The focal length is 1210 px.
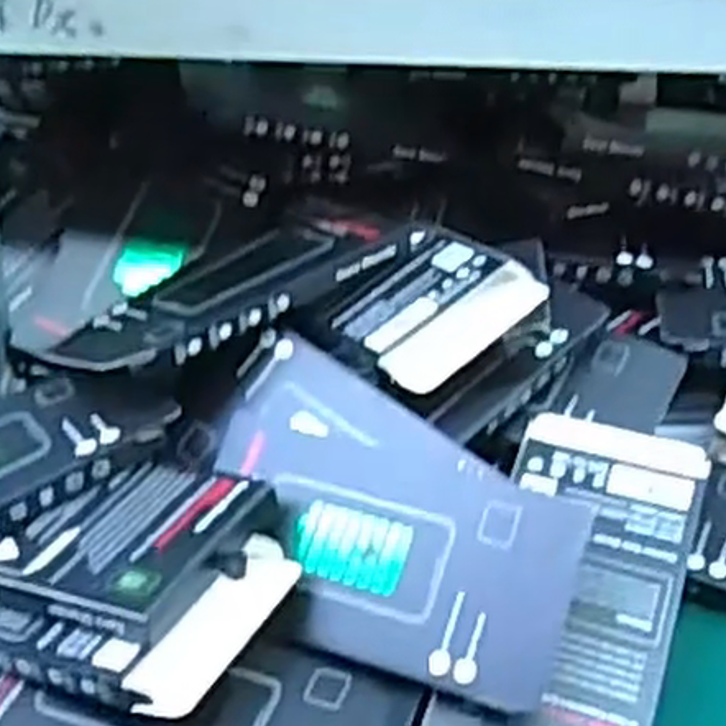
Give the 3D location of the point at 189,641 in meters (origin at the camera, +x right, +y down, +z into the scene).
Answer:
(-0.058, 0.094, 0.430)

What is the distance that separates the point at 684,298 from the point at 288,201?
202 millimetres

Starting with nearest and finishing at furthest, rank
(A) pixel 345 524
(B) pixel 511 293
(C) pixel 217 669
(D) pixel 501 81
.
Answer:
(C) pixel 217 669 → (A) pixel 345 524 → (B) pixel 511 293 → (D) pixel 501 81

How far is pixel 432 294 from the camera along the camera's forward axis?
52.5 cm

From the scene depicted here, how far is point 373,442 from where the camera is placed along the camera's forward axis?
500mm

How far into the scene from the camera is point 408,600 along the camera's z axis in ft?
1.483

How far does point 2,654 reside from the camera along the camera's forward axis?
0.449 metres

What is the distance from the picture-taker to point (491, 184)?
2.020ft

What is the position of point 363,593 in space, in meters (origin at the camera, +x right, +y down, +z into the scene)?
(0.001, 0.084, 0.458)

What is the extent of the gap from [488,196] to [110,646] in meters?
0.294

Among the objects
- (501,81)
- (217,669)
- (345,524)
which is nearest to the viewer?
(217,669)

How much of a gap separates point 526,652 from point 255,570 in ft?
0.335

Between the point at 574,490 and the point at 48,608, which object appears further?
the point at 574,490

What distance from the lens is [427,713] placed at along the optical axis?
0.443 m

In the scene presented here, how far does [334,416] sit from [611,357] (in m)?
0.134

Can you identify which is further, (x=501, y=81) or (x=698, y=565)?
(x=501, y=81)

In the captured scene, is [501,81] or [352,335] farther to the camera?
[501,81]

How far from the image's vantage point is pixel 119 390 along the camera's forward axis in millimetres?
518

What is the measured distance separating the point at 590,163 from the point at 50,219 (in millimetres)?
272

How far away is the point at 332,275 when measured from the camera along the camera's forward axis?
1.739 ft

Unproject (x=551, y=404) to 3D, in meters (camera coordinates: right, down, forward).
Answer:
(0.084, 0.019, 0.542)

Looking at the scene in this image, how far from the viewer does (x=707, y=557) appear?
505mm

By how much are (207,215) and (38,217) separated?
78 millimetres
